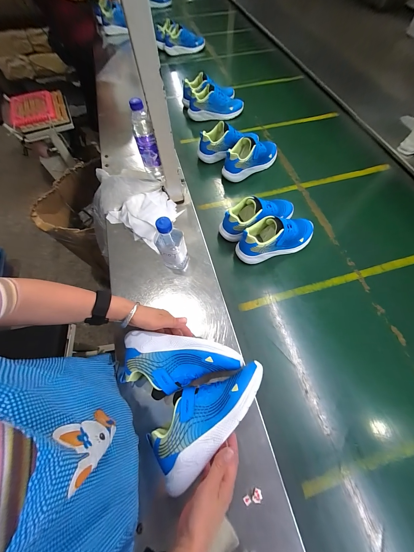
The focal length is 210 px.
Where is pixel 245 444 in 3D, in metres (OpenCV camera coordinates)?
(0.074, 0.314, 0.414)

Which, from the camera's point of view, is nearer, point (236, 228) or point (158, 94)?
point (158, 94)

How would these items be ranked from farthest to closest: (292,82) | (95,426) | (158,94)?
(292,82)
(158,94)
(95,426)

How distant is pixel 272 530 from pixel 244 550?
0.055 meters

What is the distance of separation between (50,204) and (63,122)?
64.4 cm

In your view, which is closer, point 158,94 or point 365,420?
point 158,94

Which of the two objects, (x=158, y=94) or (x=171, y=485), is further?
(x=158, y=94)

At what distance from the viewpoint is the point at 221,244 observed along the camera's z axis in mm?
633

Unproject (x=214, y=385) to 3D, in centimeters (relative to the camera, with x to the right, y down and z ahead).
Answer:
(1.5, 20.1, 40.4)

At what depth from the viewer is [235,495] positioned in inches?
15.29

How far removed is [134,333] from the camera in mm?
426

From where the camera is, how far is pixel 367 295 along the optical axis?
0.541 meters

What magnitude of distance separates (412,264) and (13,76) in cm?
247.2

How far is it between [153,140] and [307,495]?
857 millimetres

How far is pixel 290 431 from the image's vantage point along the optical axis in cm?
44.3

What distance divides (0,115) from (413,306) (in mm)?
1936

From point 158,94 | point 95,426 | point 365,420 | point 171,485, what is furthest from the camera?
point 365,420

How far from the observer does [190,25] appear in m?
1.202

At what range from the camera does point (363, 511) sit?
1.278 feet

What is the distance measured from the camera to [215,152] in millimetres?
727

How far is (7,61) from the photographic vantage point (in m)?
1.321

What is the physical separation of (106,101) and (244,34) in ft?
2.995

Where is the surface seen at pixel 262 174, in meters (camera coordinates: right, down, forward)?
(0.204, -0.377, 0.751)
